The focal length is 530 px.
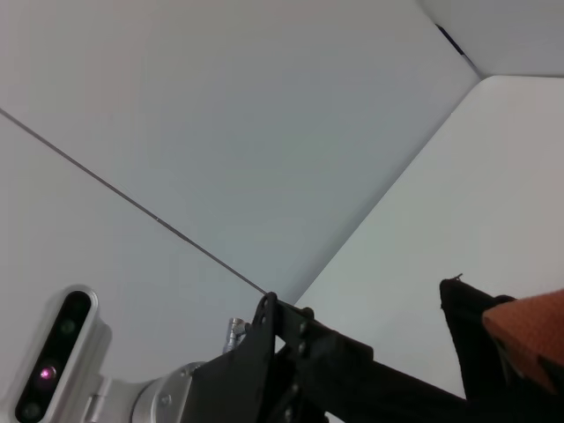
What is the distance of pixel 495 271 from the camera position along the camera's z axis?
492mm

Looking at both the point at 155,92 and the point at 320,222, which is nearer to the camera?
the point at 155,92

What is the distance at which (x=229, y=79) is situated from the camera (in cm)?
59.8

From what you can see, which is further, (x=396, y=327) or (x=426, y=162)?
(x=426, y=162)

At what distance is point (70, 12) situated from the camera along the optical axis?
52.6cm

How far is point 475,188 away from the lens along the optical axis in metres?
0.587

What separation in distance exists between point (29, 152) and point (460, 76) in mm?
527

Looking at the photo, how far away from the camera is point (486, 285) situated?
1.609 feet

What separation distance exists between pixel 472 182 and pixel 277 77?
0.824 feet

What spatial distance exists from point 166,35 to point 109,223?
0.211m

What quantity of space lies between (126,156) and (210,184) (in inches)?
3.86

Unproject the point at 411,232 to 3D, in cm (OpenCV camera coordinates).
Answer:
(14.4, 2.3, 62.3)

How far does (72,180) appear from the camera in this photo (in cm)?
56.8

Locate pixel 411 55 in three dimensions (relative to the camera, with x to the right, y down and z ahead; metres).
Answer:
(0.154, -0.197, 0.672)

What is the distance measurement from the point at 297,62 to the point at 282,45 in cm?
2.6

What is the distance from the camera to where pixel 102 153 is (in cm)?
57.1

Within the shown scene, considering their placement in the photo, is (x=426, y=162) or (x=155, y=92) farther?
(x=426, y=162)

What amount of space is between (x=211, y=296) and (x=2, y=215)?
0.247 meters

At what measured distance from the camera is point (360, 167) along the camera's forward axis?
689mm

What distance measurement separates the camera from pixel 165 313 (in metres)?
0.645

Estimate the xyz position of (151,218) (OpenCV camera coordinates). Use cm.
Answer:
(-15.6, 0.6, 60.7)
